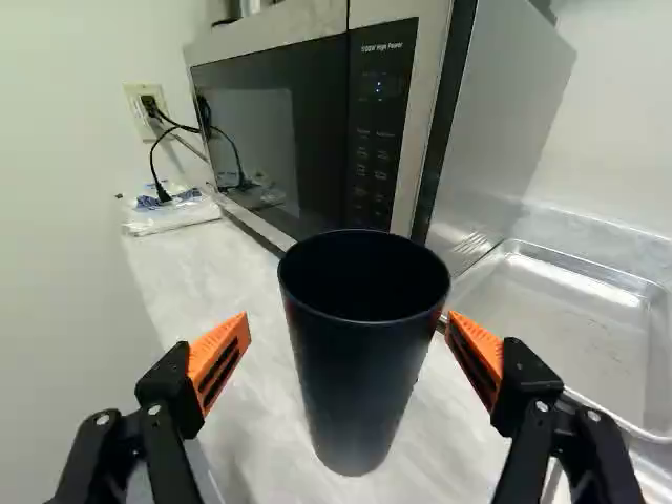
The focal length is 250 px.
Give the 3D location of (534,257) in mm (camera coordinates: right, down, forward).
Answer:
(362, -8, 477)

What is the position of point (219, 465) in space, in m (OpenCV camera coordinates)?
(-0.097, 0.158, 0.192)

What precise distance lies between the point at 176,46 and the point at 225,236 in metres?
0.451

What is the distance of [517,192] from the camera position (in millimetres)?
414

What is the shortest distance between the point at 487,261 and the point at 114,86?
82.1 centimetres

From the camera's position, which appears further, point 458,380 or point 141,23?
point 141,23

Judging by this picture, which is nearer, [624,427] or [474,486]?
[474,486]

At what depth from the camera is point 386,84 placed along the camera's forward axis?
0.609 ft

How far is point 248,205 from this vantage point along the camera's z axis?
468mm

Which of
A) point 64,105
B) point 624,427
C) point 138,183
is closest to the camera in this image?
point 624,427

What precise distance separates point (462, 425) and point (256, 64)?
43.9 centimetres

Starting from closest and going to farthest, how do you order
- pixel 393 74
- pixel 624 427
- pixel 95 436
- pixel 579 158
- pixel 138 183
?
pixel 95 436
pixel 393 74
pixel 624 427
pixel 579 158
pixel 138 183

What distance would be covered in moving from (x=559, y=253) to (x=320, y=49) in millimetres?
509

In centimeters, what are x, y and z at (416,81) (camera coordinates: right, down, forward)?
(4.8, -12.4, 17.0)

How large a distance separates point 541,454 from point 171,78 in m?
0.831

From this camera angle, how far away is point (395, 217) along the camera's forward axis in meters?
0.223

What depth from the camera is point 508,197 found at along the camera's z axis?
39.2cm

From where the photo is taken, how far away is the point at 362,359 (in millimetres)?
108

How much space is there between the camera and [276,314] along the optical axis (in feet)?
1.116

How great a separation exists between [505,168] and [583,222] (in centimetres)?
25.0

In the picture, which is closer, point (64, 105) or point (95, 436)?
point (95, 436)

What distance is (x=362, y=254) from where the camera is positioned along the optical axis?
0.177 meters

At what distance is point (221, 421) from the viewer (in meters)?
0.219
